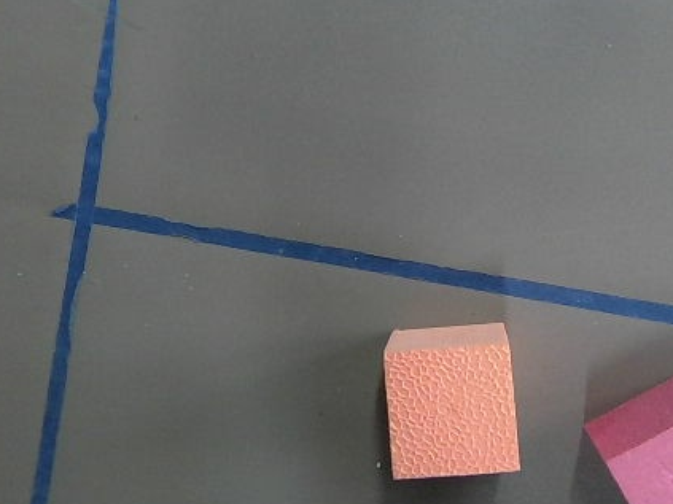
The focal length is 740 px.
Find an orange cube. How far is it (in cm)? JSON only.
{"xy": [452, 422], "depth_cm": 34.2}
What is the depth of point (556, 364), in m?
0.40
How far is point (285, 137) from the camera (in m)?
0.40
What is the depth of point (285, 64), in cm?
40.2
